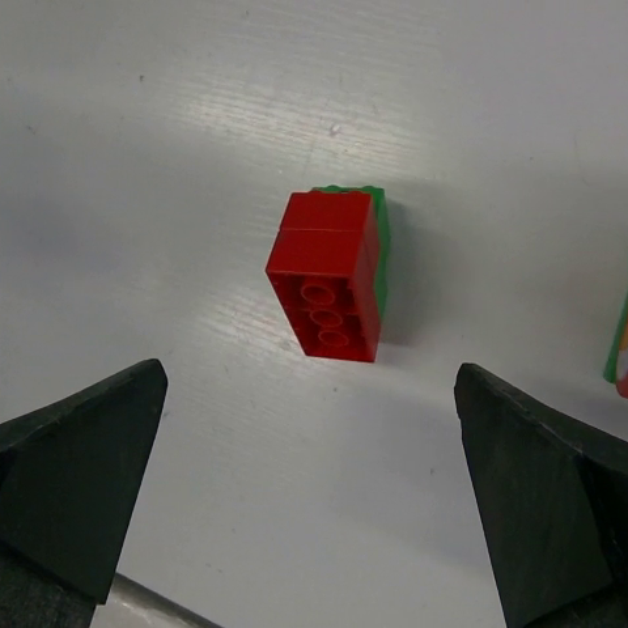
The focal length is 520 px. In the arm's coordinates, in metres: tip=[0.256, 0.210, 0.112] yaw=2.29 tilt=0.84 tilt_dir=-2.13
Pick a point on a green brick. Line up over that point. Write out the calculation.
Green brick: pixel (610, 373)
Where the gripper would land: (365, 342)
Offset right in the image ≈ 0.097 m
Offset up in the image ≈ -0.013 m
Image right, in the arm's axes = (cos(yaw), sin(yaw)) = (cos(2.29), sin(2.29)) = (-0.659, 0.752)
Image up, in the arm's axes = (-sin(yaw), cos(yaw)) = (-0.752, -0.659)
Move = offset right × image right + offset up × image up = 0.097 × (-0.659, 0.752) + (-0.013) × (-0.752, -0.659) = (-0.054, 0.082) m
New position = tip + move = (0.256, 0.210) + (-0.054, 0.082) = (0.202, 0.292) m
Distance to move = √((-0.054)² + 0.082²) = 0.098 m
Lined up to begin with (within 0.02 m)? 0.098 ≥ 0.02, so no
